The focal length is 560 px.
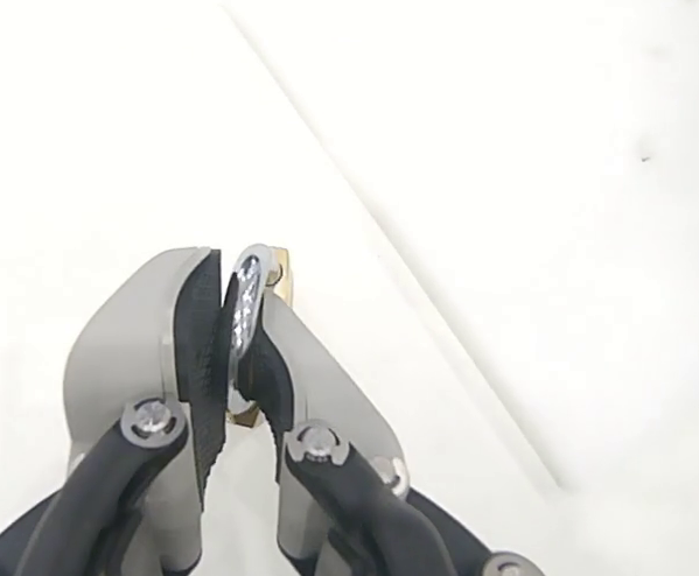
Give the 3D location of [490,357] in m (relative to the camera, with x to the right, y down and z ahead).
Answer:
(0.044, 0.022, 0.185)

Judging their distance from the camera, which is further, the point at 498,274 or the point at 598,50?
the point at 598,50

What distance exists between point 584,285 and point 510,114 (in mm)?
63

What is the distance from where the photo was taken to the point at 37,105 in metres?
0.169

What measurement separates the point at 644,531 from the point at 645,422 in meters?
0.033

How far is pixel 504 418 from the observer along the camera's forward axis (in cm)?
18.1

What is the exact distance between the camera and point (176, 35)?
0.186 m

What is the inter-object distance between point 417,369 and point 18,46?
0.170 meters

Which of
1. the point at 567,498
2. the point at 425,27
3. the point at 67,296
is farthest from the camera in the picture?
the point at 425,27

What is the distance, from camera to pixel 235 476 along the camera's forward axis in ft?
0.520

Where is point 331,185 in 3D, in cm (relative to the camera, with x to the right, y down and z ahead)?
(-0.6, -3.3, 18.6)

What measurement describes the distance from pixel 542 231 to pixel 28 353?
0.555ft

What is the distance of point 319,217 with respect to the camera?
18.2 cm

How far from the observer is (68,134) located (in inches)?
6.68

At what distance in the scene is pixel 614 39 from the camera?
0.224 m

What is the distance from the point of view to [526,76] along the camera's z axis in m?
0.211

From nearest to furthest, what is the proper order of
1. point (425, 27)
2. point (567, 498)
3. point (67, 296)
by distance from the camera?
point (67, 296)
point (567, 498)
point (425, 27)

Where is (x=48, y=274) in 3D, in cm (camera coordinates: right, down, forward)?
(-9.2, -0.4, 15.9)

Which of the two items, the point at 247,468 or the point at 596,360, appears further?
the point at 596,360

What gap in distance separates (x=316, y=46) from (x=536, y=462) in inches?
6.07

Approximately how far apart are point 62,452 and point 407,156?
144 millimetres

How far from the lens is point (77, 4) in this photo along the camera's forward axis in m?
0.180
